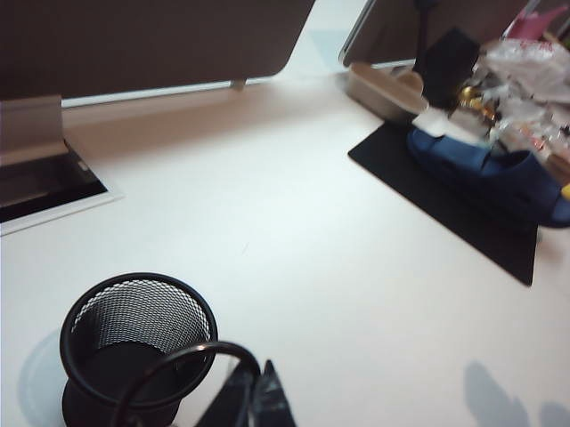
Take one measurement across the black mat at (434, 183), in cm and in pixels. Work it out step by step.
Actual span ≈ 36.2 cm
Endpoints: (369, 135), (534, 256)
Span in pixels = √((534 - 369)² + (256 - 135)²) = 205 px
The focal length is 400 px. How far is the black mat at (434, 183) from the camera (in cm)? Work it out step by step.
Depth = focal length × actual span / span in pixels = 400 × 36.2 / 205 = 70.6 cm
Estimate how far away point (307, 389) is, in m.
0.375
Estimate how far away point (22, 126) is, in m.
0.420
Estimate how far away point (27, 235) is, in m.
0.370
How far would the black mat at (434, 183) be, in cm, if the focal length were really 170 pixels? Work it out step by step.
Depth = focal length × actual span / span in pixels = 170 × 36.2 / 205 = 30.0 cm
